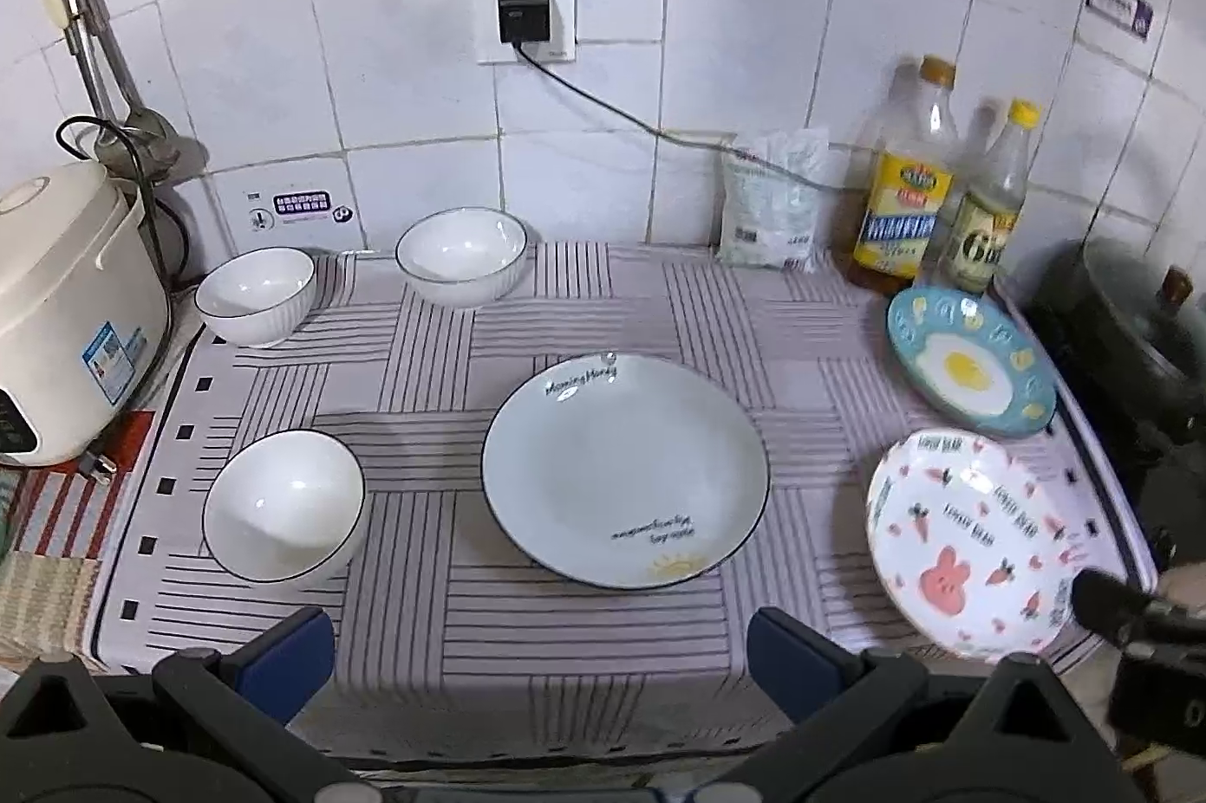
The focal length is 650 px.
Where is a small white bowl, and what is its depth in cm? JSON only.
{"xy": [461, 257], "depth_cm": 59.2}
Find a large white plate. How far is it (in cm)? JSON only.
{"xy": [624, 472], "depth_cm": 47.0}
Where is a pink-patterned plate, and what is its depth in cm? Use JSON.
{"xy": [976, 554], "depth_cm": 40.5}
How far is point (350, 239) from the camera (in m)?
0.636
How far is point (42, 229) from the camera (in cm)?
38.6
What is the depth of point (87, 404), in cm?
46.1
